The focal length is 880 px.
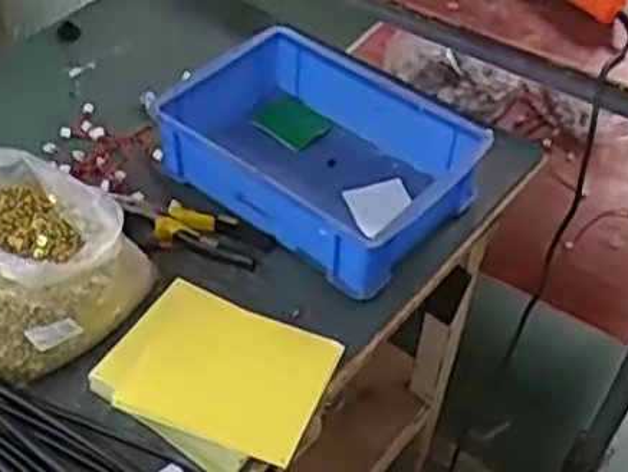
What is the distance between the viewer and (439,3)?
1.058m

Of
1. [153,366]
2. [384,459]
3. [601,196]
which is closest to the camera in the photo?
[153,366]

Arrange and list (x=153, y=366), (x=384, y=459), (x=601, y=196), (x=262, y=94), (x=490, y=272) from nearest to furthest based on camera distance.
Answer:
(x=153, y=366) → (x=262, y=94) → (x=384, y=459) → (x=490, y=272) → (x=601, y=196)

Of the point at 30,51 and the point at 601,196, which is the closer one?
the point at 30,51

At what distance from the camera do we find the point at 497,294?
4.462ft

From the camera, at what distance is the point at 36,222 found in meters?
0.758

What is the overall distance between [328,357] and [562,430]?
970 mm

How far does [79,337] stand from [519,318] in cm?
85.9

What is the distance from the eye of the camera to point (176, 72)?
43.53 inches

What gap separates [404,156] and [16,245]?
422 millimetres

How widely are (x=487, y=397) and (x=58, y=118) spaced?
92.5cm

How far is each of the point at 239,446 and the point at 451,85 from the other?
103.7 centimetres

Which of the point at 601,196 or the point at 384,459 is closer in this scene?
the point at 384,459

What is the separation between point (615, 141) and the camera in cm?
159.4

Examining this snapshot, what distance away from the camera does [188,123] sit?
858 millimetres

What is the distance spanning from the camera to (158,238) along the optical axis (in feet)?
2.825

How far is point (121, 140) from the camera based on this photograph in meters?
0.941

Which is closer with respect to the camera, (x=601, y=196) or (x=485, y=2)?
(x=485, y=2)

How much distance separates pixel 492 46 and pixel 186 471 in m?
0.625

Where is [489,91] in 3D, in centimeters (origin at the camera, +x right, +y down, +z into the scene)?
(31.3, -25.8, 157.6)

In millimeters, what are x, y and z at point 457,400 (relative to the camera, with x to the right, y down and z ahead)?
(256, 293, 1574)

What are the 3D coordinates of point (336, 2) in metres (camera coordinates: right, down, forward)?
(0.030, -0.306, 1.155)

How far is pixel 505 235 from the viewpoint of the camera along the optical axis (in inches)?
54.33
